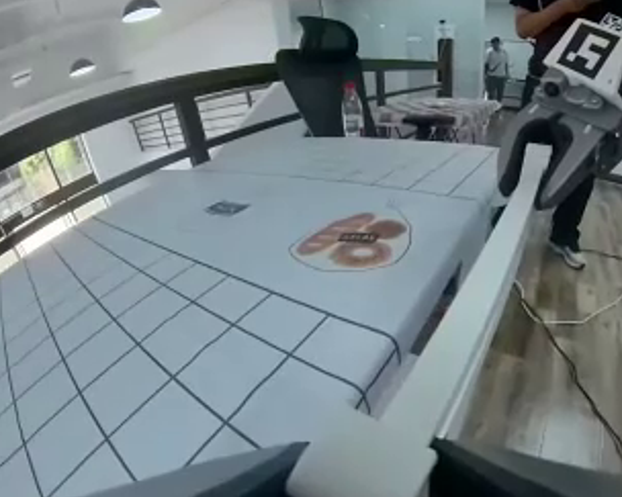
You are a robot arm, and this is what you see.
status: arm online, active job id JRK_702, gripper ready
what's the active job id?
it's JRK_702

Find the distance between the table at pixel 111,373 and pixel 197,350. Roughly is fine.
My estimate is 84 mm.

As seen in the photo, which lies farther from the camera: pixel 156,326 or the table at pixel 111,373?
Pixel 156,326 is the more distant one.

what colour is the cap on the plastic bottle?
the bottle cap is red.

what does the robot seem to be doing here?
it looks like two grippers are holding a long white strip-like object beside a covered table.

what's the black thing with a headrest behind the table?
that's an office chair.

